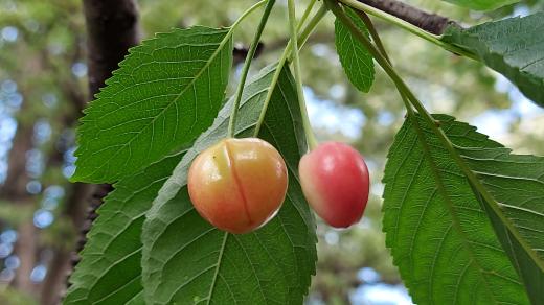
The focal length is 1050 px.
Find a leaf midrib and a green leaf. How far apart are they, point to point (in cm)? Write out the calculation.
Leaf midrib: pixel (171, 102), depth ≈ 22.4 cm
Green leaf: pixel (154, 103), depth ≈ 22.3 cm
Offset across the image ≈ 0.3 cm
Depth offset = 22.4 − 22.3 = 0.1 cm
Straight-line distance = √(offset across the image² + depth offset²) = √(0.3² + 0.1²) = 0.3 cm
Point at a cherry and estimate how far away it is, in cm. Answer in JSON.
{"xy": [238, 184], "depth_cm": 19.0}
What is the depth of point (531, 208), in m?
0.222
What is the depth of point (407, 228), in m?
0.246
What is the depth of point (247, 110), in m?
0.242
